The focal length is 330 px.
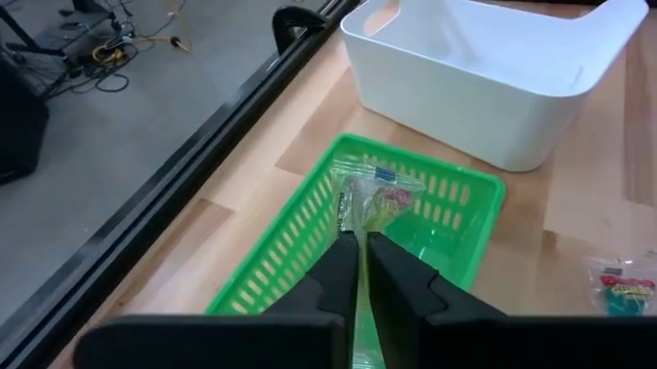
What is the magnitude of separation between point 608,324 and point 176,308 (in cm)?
25.6

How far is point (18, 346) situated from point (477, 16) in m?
0.456

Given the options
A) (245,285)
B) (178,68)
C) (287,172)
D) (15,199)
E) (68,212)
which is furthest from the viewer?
(178,68)

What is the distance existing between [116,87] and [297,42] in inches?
88.07

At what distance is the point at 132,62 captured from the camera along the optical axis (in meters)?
2.300

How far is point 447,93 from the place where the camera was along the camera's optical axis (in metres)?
0.244

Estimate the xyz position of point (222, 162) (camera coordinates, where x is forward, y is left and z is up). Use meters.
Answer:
(0.319, 0.105, 0.024)

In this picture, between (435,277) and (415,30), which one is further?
(415,30)

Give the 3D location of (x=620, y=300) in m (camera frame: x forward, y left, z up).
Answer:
(0.193, -0.169, -0.066)

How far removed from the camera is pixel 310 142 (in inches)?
12.45

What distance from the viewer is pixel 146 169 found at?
1604 millimetres

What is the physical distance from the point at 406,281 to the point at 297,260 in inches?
6.20

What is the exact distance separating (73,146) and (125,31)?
1215mm

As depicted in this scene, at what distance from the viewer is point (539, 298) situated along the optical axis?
202 millimetres

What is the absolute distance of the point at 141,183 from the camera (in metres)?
1.549

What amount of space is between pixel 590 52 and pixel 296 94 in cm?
26.8

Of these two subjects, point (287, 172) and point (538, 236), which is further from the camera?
point (287, 172)

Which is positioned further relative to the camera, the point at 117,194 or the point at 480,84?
the point at 117,194

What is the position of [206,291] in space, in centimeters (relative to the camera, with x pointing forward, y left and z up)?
(24.0, 9.0, -7.6)

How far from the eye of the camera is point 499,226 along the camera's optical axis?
23.5 centimetres

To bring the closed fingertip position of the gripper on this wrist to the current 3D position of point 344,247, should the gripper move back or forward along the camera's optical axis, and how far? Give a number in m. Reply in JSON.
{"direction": "back", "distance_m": 0.019}

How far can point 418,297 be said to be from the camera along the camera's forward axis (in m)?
0.064

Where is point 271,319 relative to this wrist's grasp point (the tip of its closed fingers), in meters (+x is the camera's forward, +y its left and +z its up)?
(-0.074, 0.017, 0.005)

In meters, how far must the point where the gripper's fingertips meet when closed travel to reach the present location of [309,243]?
0.123

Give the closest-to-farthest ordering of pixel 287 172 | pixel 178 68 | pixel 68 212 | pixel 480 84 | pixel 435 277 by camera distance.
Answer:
pixel 435 277
pixel 480 84
pixel 287 172
pixel 68 212
pixel 178 68

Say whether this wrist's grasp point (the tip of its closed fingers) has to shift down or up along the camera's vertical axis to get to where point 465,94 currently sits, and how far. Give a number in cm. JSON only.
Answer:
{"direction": "up", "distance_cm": 8.4}

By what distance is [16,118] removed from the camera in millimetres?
1756
